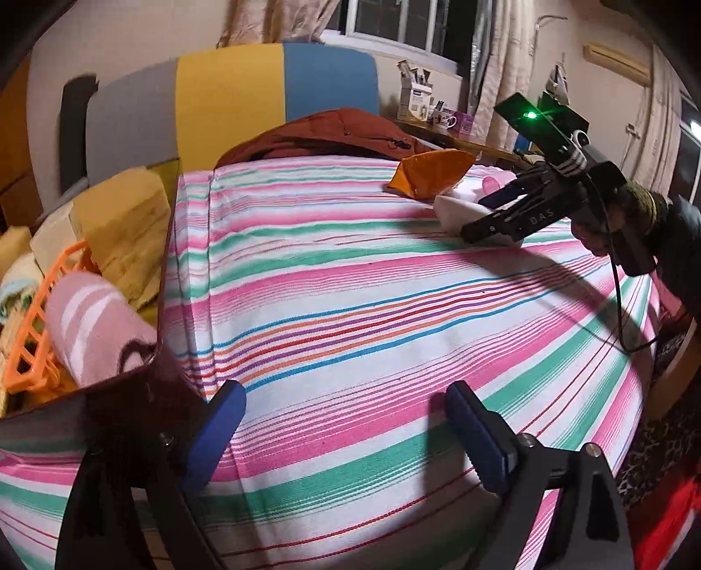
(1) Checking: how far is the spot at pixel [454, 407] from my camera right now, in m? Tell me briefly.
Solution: The depth of the spot at pixel [454, 407] is 0.098 m.
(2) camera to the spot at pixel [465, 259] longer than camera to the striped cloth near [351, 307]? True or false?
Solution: True.
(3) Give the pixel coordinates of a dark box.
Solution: [132, 395]
